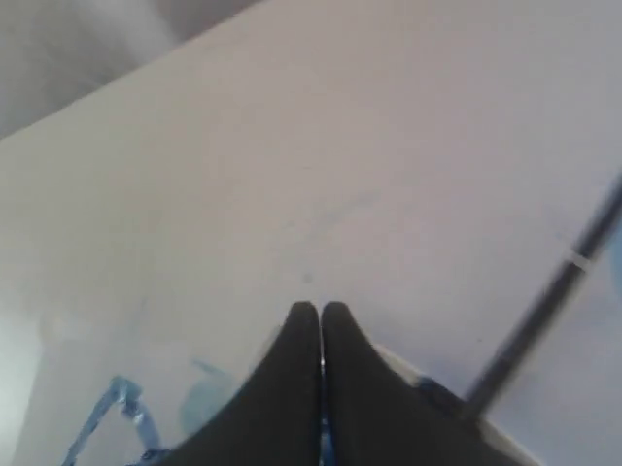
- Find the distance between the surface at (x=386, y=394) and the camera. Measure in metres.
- 0.077 m
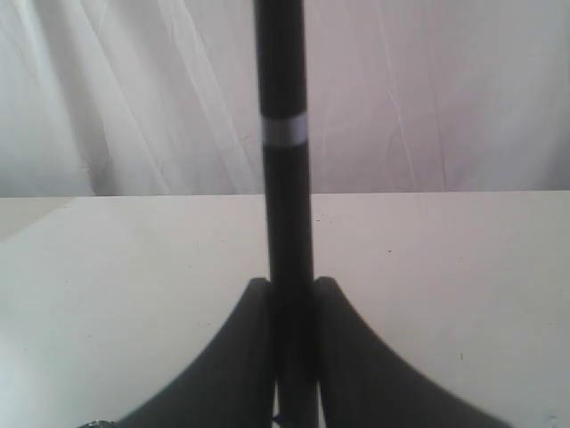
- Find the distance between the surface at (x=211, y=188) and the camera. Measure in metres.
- 0.967 m
